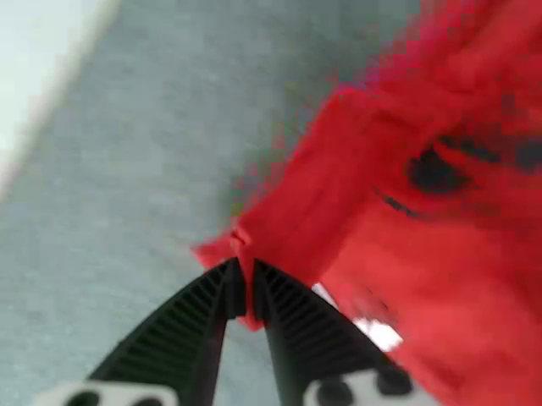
distance camera to the spot at 24,115	12.8 inches
the spot at 233,101 depth (from camera)	10.3 inches
depth at the spot at 58,332	13.1 inches
